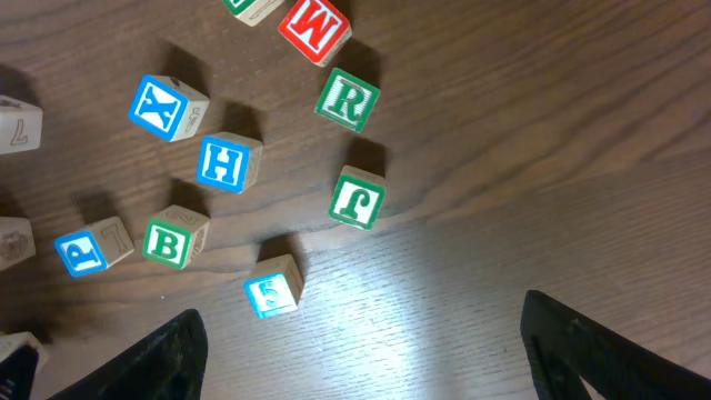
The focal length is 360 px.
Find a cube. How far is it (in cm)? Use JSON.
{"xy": [274, 281], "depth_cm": 24.4}
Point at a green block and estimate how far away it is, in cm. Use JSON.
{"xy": [349, 96], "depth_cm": 20.9}
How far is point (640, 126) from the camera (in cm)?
23.6
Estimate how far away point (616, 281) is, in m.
0.266
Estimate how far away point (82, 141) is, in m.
0.255
